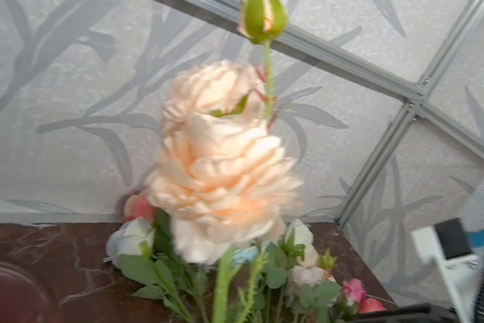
Operator: To head to the peach rose at [208, 89], should the pink rose at [355, 295] move down or up in the image?
(a) down
(b) up
Robot: (b)
Operator: Is the cream-peach rose at [222, 181] narrow enough to be grasped by fingers that can open only to 8 centimetres?
(a) Yes
(b) No
Robot: (a)
Operator: The peach rose at [208, 89] stays put; to reach it, must the pink rose at [355, 295] move farther from the camera or closer to it?
(a) farther
(b) closer
Robot: (b)
Operator: Which direction on screen, down or up, brings the cream-peach rose at [222, 181] to the peach rose at [208, 89]?
(a) up
(b) down
Robot: (a)
Operator: To bring the peach rose at [208, 89] to the pink rose at [355, 295], is the motion to the right or to the left in the image?
(a) left
(b) right
Robot: (b)
Operator: Compared with the cream-peach rose at [222, 181], which side is the pink rose at [355, 295] on in the image, left or right?
(a) right
(b) left
Robot: (a)
